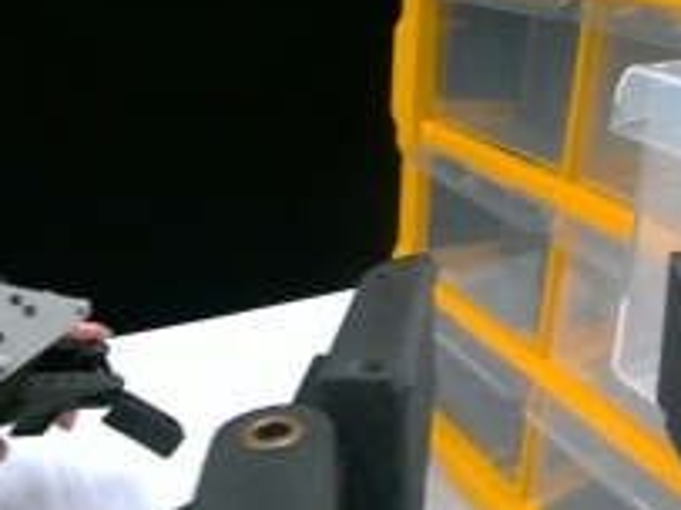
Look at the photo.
Point (15, 72) appears at a camera distance of 1122 mm.
Point (149, 82) lies at roughly 1196 mm from the camera.
The depth of point (122, 119) is 1202 mm.
Measured from the camera, point (518, 182) is 348 mm away.
